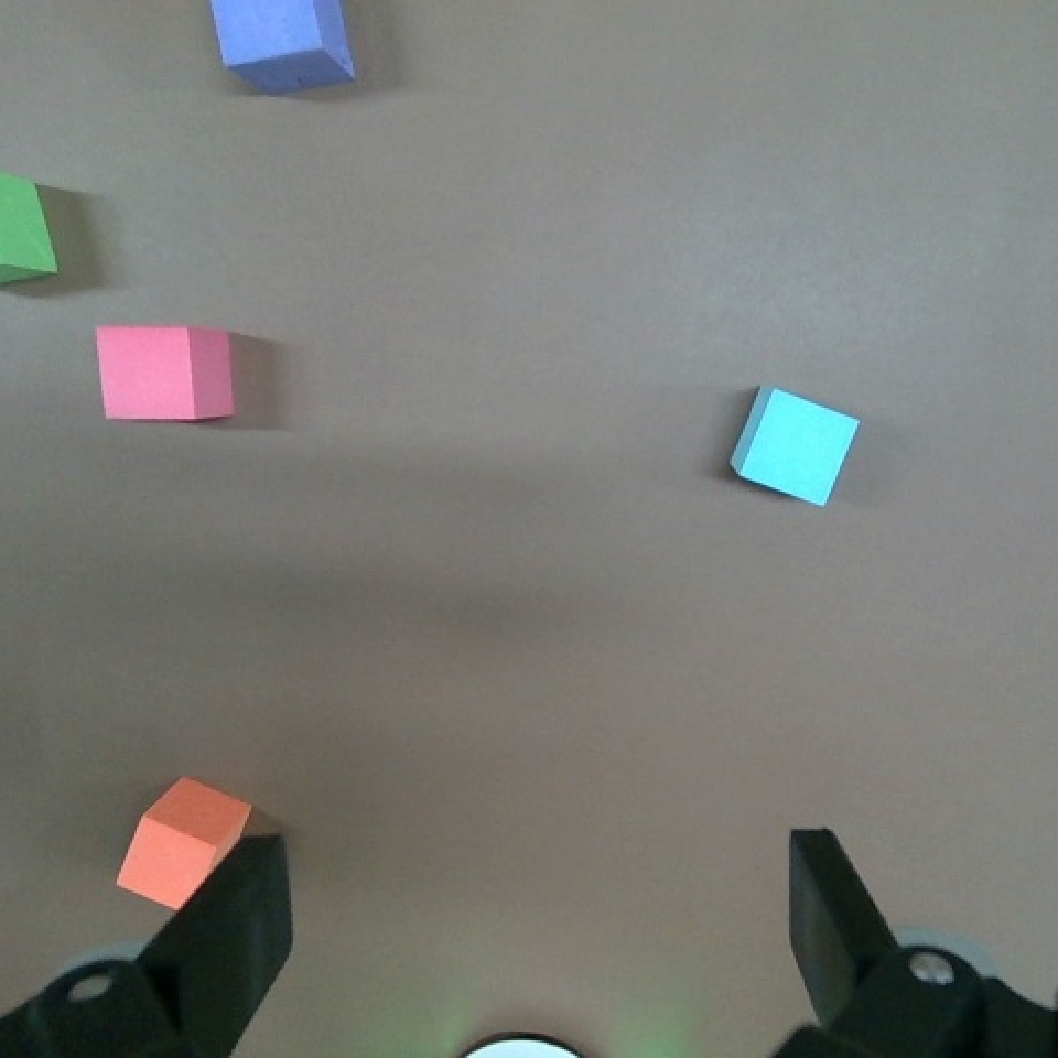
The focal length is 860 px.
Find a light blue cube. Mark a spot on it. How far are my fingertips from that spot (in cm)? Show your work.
Where the fingertips would meet: at (542, 843), depth ≈ 16.4 cm
Light blue cube: at (796, 444), depth ≈ 53.8 cm
Forward = object depth - fingertip depth = 53.8 - 16.4 = 37.4 cm
Right of the fingertips ≈ 13.6 cm
Down from the fingertips ≈ -11.5 cm
Total distance = √(forward² + right² + down²) = √(37.4² + 13.6² + (-11.5)²) = 41.4 cm
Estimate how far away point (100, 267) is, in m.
0.59
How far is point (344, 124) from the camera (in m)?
0.56
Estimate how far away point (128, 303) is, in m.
0.60
